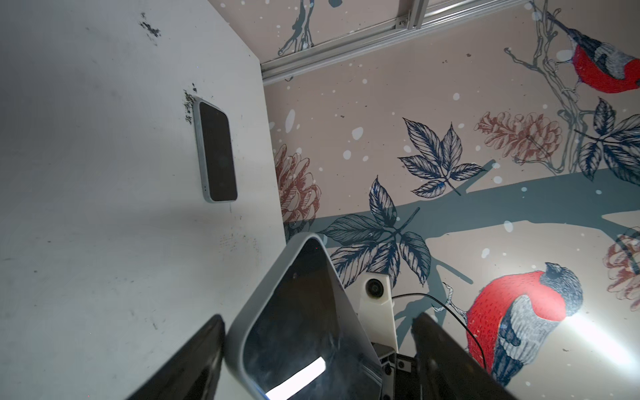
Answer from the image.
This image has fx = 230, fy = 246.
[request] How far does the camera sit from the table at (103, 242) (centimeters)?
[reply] Depth: 20.6cm.
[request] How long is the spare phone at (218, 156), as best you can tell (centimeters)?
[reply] About 15.3cm, I think.
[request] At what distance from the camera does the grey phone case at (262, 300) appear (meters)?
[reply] It's roughly 0.087m from the lens.
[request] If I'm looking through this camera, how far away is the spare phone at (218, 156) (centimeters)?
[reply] Roughly 37.0cm.
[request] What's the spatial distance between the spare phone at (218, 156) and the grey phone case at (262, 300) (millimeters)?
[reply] They're about 332mm apart.
